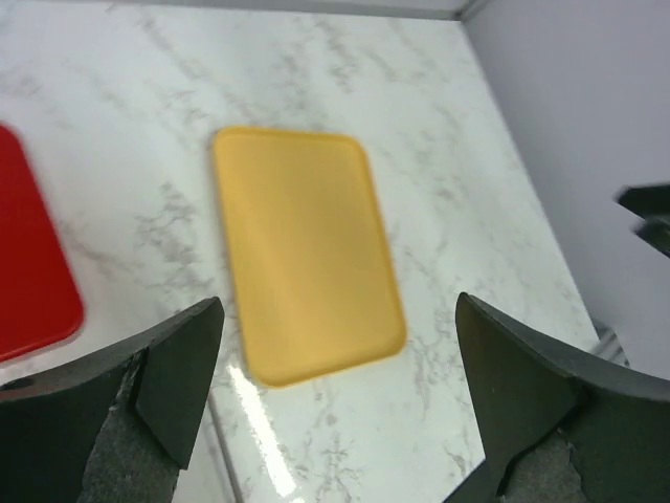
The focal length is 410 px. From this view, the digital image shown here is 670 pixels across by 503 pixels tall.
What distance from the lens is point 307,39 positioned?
604 millimetres

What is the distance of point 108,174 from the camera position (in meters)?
0.414

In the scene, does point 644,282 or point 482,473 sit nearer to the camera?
point 482,473

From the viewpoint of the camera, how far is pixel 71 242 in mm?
382

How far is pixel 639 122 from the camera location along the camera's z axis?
2.262 ft

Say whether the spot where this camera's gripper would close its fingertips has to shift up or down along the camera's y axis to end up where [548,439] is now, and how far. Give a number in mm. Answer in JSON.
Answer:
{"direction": "down", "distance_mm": 20}

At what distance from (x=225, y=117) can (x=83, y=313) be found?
10.72 inches

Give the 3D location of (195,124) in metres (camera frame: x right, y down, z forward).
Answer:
(-0.170, -0.150, 0.477)

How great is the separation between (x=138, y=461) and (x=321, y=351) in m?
0.401

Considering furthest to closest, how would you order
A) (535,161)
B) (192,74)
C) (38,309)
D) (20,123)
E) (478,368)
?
(535,161)
(192,74)
(20,123)
(38,309)
(478,368)

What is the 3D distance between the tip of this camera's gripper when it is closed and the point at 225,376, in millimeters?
317

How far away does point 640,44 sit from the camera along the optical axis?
65.9cm

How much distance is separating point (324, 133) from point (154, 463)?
1.686 ft

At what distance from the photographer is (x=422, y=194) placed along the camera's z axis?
64.4 centimetres

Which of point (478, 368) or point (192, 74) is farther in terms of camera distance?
point (192, 74)

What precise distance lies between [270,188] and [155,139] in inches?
5.40

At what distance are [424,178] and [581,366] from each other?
0.595m

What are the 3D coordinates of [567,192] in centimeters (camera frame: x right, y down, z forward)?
(45.3, -12.1, 81.3)

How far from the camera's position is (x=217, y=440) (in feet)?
1.322

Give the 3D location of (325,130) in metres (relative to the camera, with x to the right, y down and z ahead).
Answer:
(-0.023, -0.172, 0.575)

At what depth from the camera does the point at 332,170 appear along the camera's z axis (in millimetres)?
559

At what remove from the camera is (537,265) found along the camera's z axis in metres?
0.756

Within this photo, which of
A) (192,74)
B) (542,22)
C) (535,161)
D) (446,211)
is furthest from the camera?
(535,161)

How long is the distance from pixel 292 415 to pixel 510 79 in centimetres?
76.7

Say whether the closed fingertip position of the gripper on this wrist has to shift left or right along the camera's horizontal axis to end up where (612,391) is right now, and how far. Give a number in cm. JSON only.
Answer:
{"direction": "right", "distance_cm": 4.7}

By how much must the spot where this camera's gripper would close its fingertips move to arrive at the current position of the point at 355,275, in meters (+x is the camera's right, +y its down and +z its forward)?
(0.020, 0.010, 0.386)

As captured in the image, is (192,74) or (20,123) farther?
(192,74)
